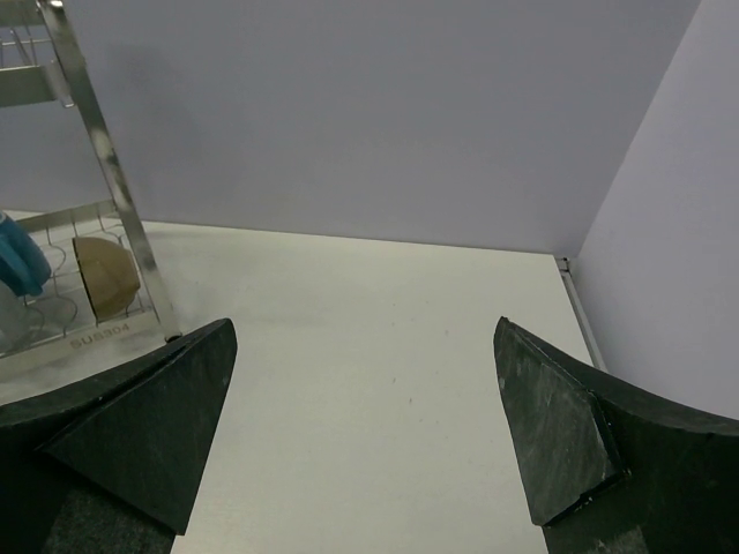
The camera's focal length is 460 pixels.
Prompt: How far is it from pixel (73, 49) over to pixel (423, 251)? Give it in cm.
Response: 56.6

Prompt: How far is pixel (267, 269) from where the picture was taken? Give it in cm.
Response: 75.2

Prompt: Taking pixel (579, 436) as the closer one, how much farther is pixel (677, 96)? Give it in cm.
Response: 50.5

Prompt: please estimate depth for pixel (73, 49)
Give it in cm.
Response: 41.3

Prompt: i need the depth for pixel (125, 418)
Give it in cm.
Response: 8.6

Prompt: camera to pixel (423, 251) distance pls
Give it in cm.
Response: 81.6

